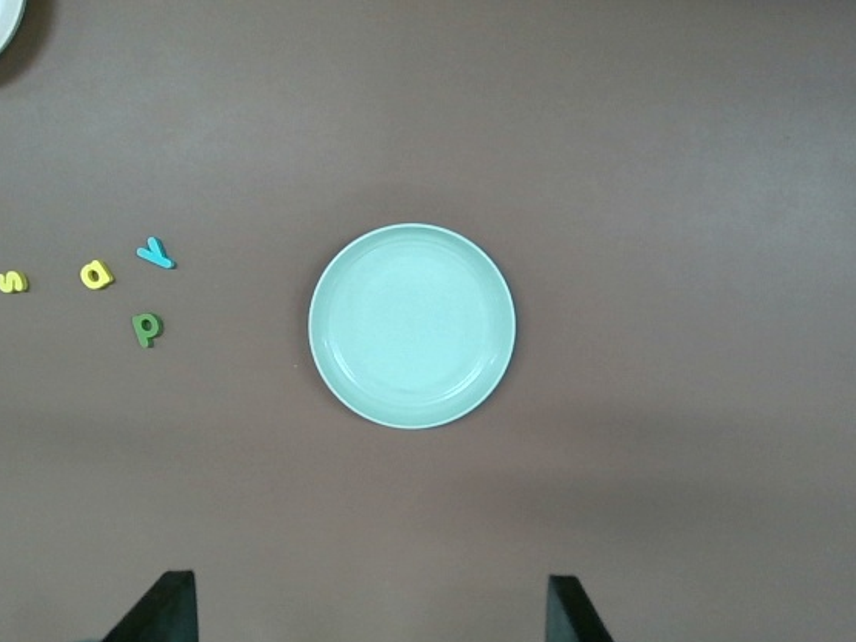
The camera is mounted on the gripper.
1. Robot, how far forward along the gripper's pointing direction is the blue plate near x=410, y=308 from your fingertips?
Around 17.1 in forward.
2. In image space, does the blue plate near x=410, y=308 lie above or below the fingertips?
The blue plate near x=410, y=308 appears above the fingertips in the 2D image.
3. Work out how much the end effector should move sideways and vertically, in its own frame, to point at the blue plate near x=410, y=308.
Shift 0.3 in right and 2.8 in up.
